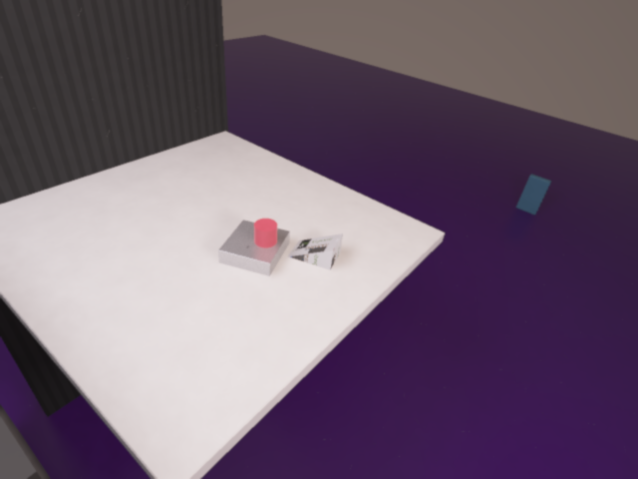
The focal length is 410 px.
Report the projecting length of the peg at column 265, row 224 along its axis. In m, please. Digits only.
0.04
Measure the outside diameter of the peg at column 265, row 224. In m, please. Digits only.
0.05
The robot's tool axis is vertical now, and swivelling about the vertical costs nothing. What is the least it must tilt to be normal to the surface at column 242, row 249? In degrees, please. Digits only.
0
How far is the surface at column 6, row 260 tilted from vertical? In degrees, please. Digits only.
90
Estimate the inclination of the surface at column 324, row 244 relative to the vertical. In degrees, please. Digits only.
62
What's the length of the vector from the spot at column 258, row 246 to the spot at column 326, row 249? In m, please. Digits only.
0.15
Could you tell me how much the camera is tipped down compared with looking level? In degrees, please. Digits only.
37
